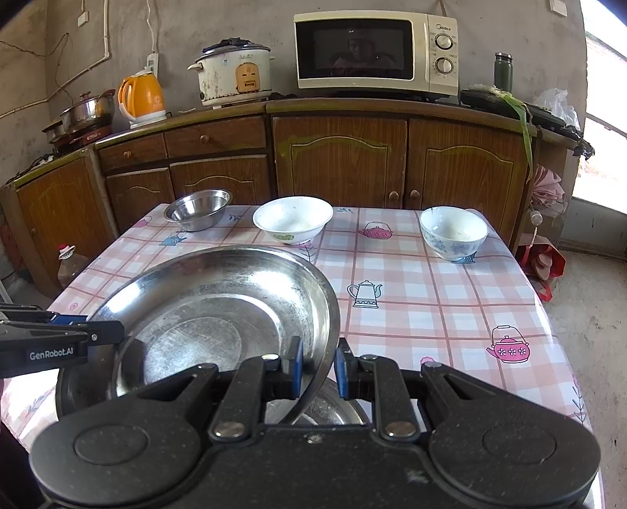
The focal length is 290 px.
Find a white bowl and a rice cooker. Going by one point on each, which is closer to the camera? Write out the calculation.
White bowl: pixel (292, 219), depth ≈ 62.4 cm
Rice cooker: pixel (234, 67), depth ≈ 80.2 cm
Compare the depths: 62.4 < 80.2
Answer: white bowl
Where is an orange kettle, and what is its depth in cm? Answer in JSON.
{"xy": [140, 94], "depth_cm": 86.8}
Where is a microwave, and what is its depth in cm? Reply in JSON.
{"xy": [410, 52], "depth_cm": 61.7}
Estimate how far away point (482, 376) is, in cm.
30.4
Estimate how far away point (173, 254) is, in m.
0.572
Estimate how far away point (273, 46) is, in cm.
100.5
